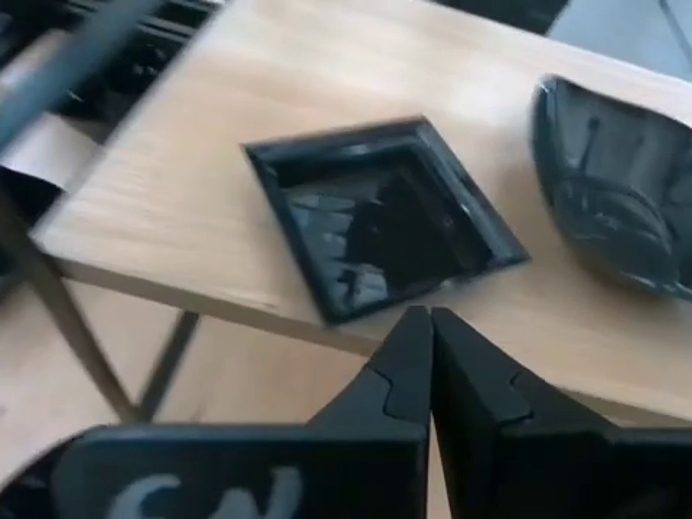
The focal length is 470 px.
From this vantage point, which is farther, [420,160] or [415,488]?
[420,160]

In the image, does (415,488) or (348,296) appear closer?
(415,488)

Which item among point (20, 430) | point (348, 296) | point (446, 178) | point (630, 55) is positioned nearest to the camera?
point (348, 296)

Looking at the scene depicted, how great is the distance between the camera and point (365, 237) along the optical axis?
0.450ft

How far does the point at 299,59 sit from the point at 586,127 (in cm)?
11.4

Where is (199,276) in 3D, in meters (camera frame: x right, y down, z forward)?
(-0.039, 0.004, 0.129)

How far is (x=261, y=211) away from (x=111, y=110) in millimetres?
276

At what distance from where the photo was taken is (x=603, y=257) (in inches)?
5.28

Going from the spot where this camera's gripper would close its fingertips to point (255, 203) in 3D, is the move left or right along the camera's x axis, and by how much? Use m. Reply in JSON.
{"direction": "left", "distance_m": 0.046}

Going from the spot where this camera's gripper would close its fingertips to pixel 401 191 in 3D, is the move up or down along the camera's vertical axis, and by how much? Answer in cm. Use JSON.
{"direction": "up", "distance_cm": 4.0}

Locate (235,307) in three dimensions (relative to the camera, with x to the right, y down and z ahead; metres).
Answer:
(-0.029, 0.013, 0.127)

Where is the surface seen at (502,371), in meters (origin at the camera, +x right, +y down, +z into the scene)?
(0.025, 0.018, 0.072)

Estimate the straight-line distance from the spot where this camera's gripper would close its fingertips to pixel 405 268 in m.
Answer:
0.029

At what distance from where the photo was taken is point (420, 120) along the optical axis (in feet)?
0.547

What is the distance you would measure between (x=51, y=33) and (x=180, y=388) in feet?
1.099

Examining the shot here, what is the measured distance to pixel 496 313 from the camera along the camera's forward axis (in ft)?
0.449

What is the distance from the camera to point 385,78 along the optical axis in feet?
0.639

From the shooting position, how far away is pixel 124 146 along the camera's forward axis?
0.150m

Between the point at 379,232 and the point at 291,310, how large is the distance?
3.5cm

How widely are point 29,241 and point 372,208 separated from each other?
0.294ft

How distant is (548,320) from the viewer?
13.7cm

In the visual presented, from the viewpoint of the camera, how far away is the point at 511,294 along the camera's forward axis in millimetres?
141

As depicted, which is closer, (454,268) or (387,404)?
(387,404)

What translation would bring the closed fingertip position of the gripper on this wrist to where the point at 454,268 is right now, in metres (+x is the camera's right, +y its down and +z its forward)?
(0.013, -0.015, 0.026)

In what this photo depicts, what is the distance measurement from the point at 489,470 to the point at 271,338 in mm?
227

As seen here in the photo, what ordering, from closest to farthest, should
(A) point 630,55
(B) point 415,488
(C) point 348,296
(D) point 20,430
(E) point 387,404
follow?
(B) point 415,488 < (E) point 387,404 < (C) point 348,296 < (D) point 20,430 < (A) point 630,55

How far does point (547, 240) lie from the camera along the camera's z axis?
15.5 centimetres
